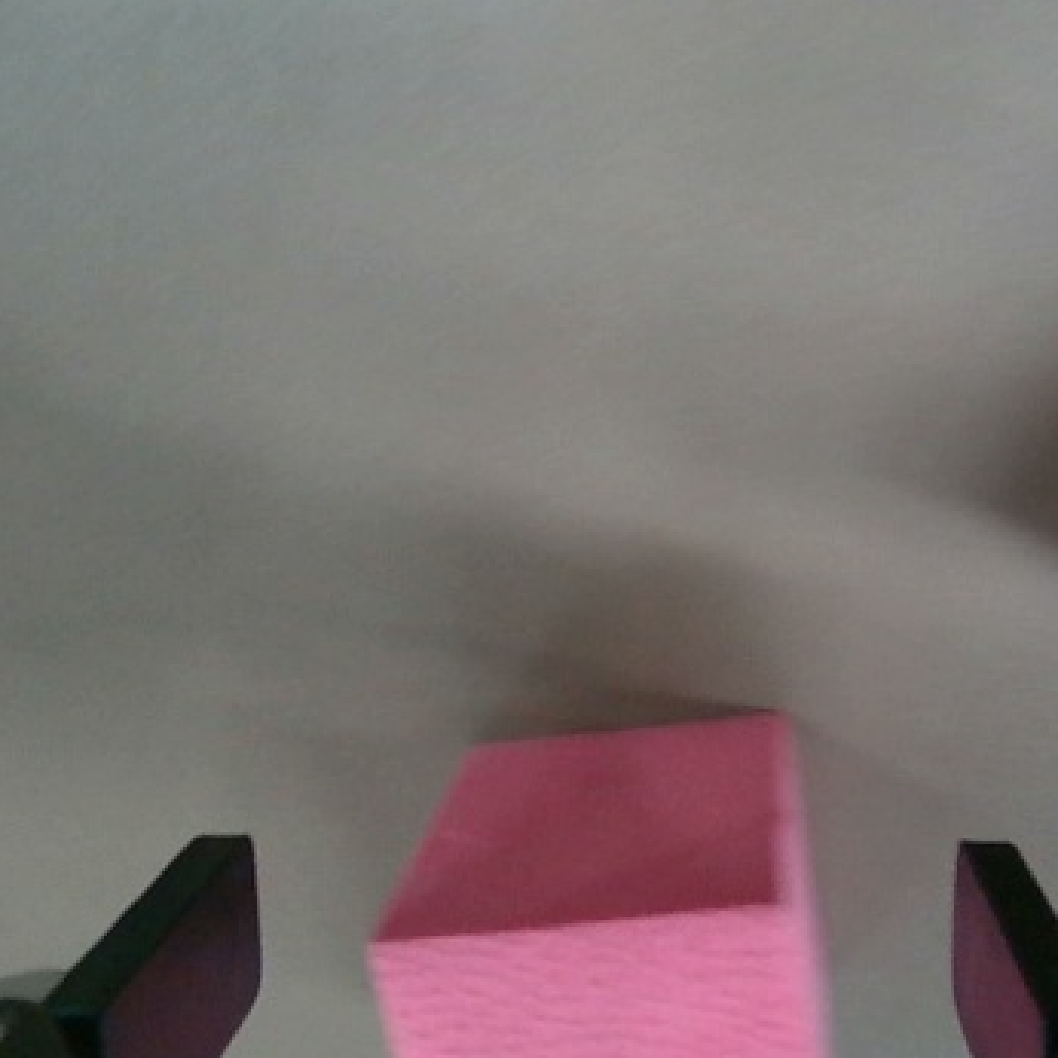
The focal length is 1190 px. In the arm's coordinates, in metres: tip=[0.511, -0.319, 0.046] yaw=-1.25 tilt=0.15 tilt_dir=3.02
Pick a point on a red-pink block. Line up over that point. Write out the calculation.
Red-pink block: at (597, 937)
Where the gripper would land: (608, 890)
Offset right in the picture ≈ -0.001 m
Offset up in the picture ≈ -0.003 m
Picture right, in the arm's axes = (cos(yaw), sin(yaw)) = (cos(-1.25), sin(-1.25)) = (0.315, -0.949)
Picture up, in the arm's axes = (-sin(yaw), cos(yaw)) = (0.949, 0.315)
Move = offset right · picture right + offset up · picture up = -0.001 · (0.315, -0.949) + (-0.003) · (0.949, 0.315) = (-0.003, 0.000) m
Goal = tip + move = (0.511, -0.319) + (-0.003, 0.000) = (0.508, -0.319) m
Distance to move = √((-0.003)² + 0.000²) = 0.003 m
Lined up before the move (within 0.02 m)? 0.003 < 0.02, so yes
